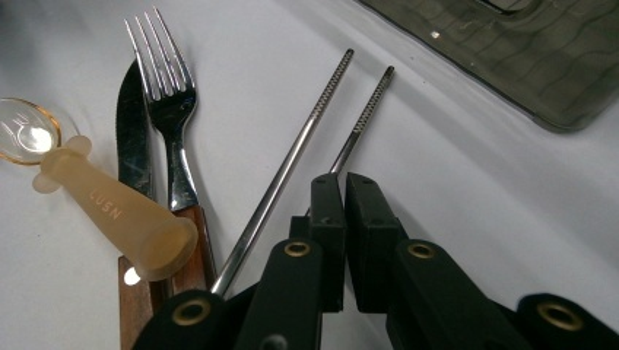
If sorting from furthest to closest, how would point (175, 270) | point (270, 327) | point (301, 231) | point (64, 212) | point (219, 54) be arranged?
1. point (219, 54)
2. point (64, 212)
3. point (175, 270)
4. point (301, 231)
5. point (270, 327)

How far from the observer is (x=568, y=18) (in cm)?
10.8

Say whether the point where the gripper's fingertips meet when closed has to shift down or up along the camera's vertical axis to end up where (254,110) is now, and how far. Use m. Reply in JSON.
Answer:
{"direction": "up", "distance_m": 0.035}

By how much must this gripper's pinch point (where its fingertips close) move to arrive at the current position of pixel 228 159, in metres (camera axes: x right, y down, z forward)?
(-0.042, -0.013, 0.018)

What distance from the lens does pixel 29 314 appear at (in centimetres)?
11.2

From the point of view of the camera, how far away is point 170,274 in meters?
0.099

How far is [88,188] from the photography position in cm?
10.9

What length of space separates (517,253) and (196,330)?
3.80 inches

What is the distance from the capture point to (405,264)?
0.199 feet

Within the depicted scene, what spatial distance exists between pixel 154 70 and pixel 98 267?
0.312 feet

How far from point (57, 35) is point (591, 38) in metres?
0.266

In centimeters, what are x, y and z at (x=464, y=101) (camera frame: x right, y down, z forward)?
(6.3, -3.0, 12.7)

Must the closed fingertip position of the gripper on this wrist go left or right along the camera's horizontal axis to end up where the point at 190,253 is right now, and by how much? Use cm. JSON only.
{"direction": "left", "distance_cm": 4.7}

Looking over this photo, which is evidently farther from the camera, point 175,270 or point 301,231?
point 175,270

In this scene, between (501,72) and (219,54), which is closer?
(501,72)

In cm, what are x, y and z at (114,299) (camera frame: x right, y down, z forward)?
(-6.8, 4.3, 11.0)

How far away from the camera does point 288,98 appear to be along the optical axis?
14.2 cm

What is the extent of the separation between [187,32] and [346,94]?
102 mm

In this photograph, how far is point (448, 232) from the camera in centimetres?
10.4

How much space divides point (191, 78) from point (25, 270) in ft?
0.344

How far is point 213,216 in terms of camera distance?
0.120 m

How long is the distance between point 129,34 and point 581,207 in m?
0.228

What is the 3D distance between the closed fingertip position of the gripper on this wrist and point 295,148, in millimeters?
27

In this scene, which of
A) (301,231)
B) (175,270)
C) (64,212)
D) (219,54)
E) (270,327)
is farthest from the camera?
(219,54)

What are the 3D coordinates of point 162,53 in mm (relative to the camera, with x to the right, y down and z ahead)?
(-73, -61, 157)

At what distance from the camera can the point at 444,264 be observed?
0.200 ft
